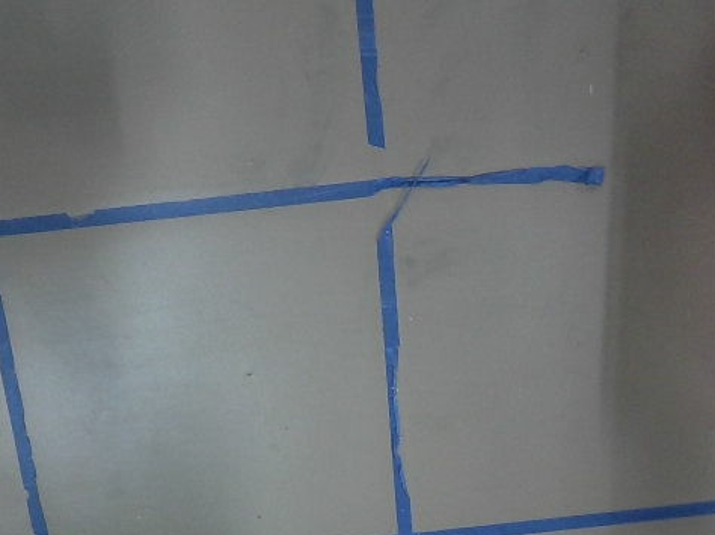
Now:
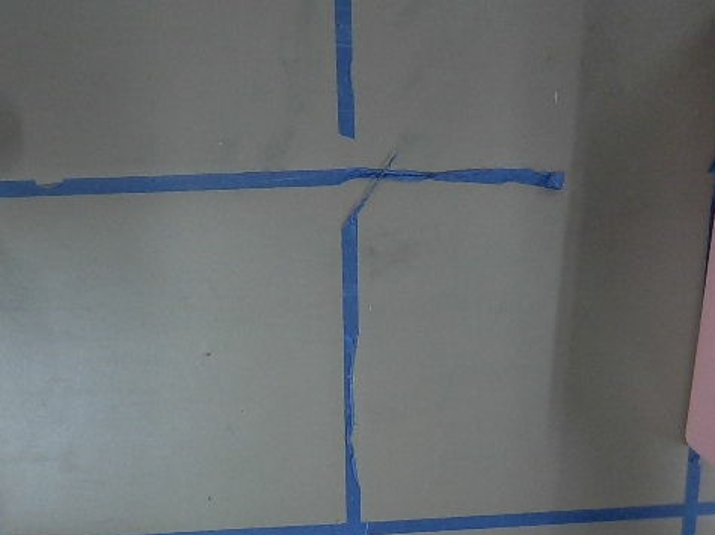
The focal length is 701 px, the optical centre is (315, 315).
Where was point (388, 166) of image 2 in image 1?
[421, 173]
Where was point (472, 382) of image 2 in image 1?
[519, 386]
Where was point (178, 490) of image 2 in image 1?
[228, 511]
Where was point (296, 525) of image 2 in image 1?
out of view
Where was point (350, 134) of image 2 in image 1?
[380, 144]
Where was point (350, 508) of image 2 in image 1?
[401, 520]
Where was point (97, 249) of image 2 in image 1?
[132, 277]
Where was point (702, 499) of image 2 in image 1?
out of view
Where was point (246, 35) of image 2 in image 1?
[268, 50]
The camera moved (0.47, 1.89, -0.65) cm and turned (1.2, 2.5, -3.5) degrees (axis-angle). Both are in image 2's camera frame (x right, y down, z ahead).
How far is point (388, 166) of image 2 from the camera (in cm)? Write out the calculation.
In image 1: (421, 173)
Lens distortion: small
With the camera's turn undone = (421, 173) rotated by (-1.2, -2.5, 3.5) degrees = (397, 195)
Shift in y = 195 - 166 = 29 px
Pixels from centre = 195 - 315 = -120 px
Depth = (focal length * move down - pixels from centre * move ahead) / shift = (701 * 1.89 - (-120) * (-0.65)) / 29 = (1324.89 - 78) / 29 = 1246.89 / 29 = 43.0 cm
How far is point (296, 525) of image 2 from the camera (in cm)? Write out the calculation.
In image 1: out of view, so can't triangulate
Depth by eye: about 47.6 cm
